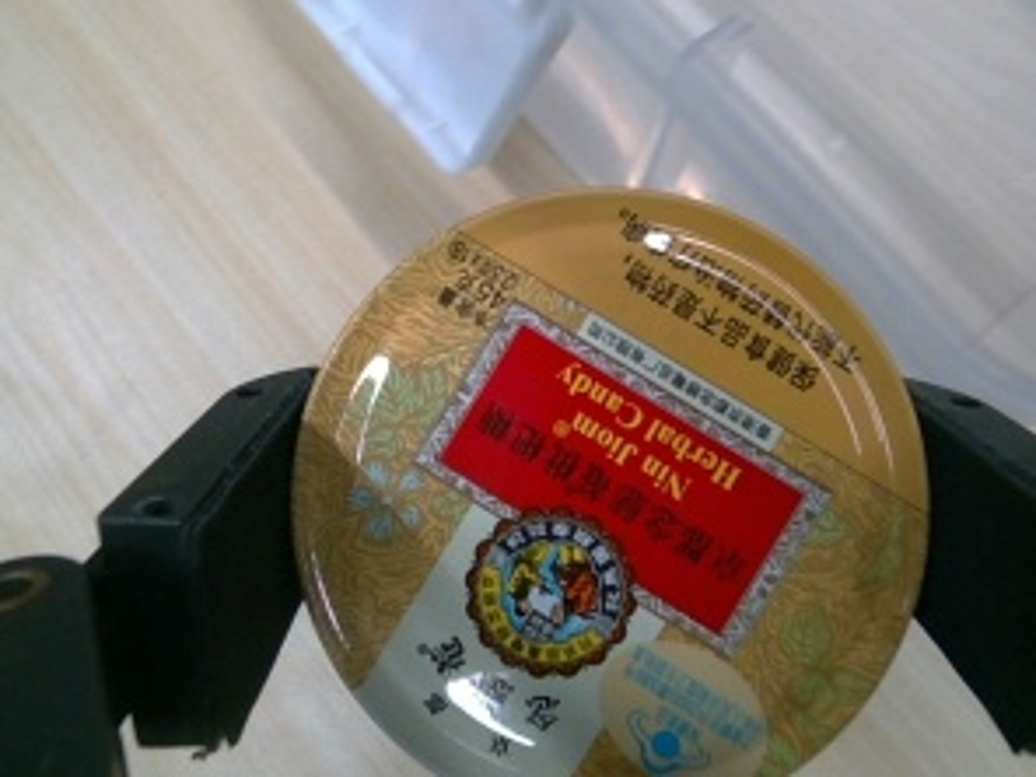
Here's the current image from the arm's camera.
Is the red label narrow enough to fit between fingers that open to 3 cm? Reply YES or NO.
Answer:
YES.
Which 3D move takes the red label at pixel (x=565, y=442) to the round tin at pixel (x=614, y=505), stated as camera left/right, up/down and forward/back distances? [centimeters]
Answer:
Right 0.5 cm, down 0.6 cm, back 0.1 cm.
